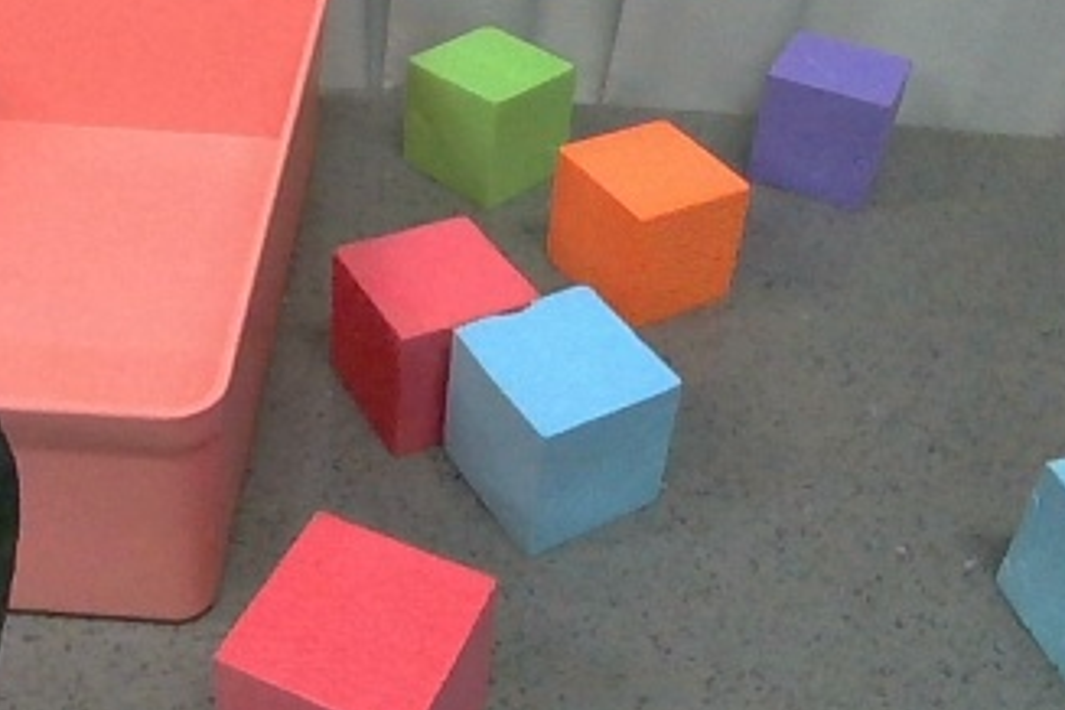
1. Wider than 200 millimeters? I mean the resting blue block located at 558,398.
No
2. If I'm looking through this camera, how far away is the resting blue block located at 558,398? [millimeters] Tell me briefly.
The resting blue block located at 558,398 is at a depth of 430 millimeters.
